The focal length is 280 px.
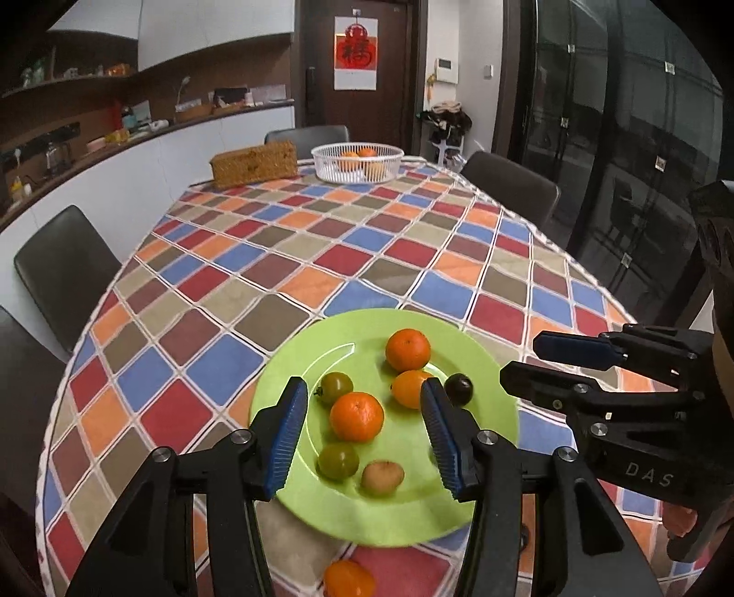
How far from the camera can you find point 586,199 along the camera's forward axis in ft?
3.291

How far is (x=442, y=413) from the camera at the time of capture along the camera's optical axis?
9.5cm

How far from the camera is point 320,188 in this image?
2.135 ft

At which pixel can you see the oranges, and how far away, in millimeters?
[357, 417], 189 millimeters

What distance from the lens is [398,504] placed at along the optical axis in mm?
161

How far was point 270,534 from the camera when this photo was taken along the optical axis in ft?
0.485

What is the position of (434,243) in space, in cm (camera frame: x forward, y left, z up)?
(44.9, -11.6, 11.5)

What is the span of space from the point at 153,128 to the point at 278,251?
1.784m

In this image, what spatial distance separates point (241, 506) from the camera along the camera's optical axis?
0.052m

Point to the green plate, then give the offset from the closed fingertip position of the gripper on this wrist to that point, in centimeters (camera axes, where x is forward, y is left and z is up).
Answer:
(321, 509), offset (2.3, 2.8, -9.6)

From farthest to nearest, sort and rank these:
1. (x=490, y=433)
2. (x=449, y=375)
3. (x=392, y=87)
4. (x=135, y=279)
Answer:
(x=392, y=87) → (x=135, y=279) → (x=449, y=375) → (x=490, y=433)

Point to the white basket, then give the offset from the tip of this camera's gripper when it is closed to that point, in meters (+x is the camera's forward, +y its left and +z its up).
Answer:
(357,162), offset (0.523, 0.017, 0.420)

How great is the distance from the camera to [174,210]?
24.08 inches

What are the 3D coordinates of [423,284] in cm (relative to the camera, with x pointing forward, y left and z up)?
(36.3, -7.7, 3.7)

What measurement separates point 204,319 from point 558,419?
407mm

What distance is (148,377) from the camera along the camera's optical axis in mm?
238

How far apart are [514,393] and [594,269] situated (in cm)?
146.8

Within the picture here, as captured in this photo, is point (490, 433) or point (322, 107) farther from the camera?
point (322, 107)

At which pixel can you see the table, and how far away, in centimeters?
(321, 257), 40.5 centimeters

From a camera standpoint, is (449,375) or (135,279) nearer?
(449,375)

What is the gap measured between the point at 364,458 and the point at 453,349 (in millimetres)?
132
